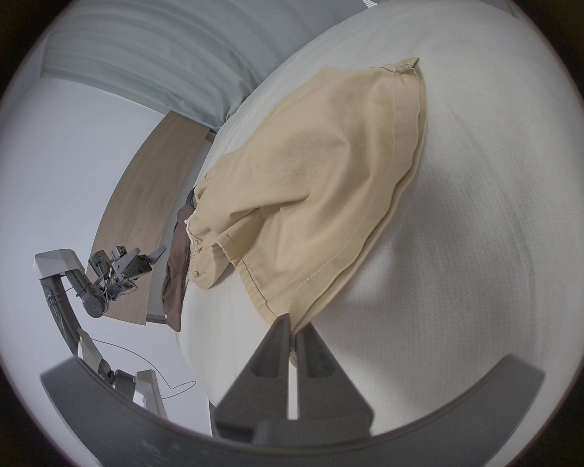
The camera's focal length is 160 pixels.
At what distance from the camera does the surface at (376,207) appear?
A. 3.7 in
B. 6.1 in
A
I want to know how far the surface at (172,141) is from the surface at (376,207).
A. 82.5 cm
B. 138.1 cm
B
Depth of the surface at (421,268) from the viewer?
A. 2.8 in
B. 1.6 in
A
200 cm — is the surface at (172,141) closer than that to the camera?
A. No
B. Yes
B
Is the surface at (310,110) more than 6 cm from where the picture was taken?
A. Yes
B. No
A
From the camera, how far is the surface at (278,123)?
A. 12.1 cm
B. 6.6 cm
A
